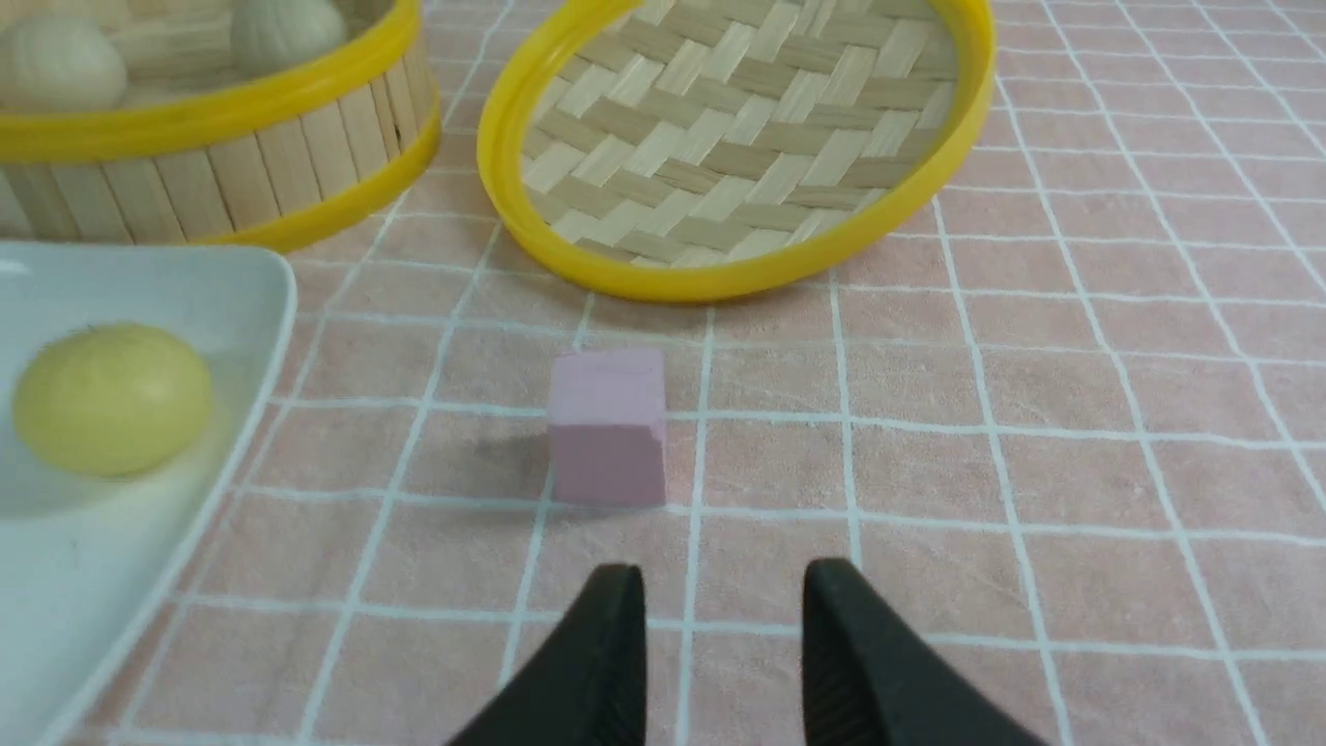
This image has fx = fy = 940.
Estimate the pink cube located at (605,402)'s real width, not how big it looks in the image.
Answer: about 3.4 centimetres
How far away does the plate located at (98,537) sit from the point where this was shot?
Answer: about 28.1 centimetres
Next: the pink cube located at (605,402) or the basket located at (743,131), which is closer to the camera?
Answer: the pink cube
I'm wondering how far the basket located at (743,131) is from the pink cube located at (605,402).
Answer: about 19.9 centimetres
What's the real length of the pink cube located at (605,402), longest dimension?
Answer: about 4.8 centimetres
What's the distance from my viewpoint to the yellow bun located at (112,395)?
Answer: about 27.6 centimetres
